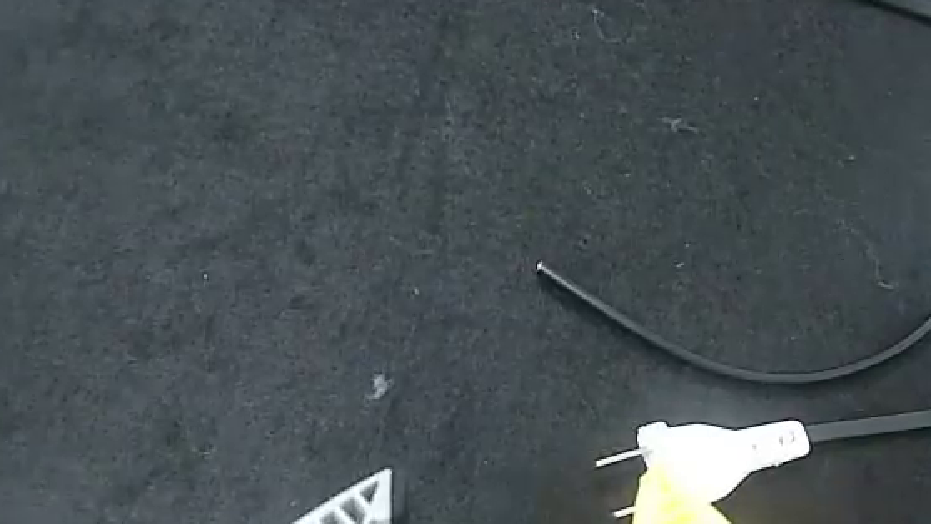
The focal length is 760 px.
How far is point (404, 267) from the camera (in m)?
0.203
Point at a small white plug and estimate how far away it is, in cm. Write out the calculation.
Position in the image: (708, 459)
Edge pixels: (646, 462), (788, 460)
Size in pixels = sqrt((788 - 646)^2 + (462 - 460)^2) = 142 px
Physical size ≈ 3.6 cm
Distance from the camera = focal length * physical size / size in pixels = 760 * 3.6 / 142 = 19.3 cm
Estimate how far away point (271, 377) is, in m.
0.194
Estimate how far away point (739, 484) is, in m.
0.187
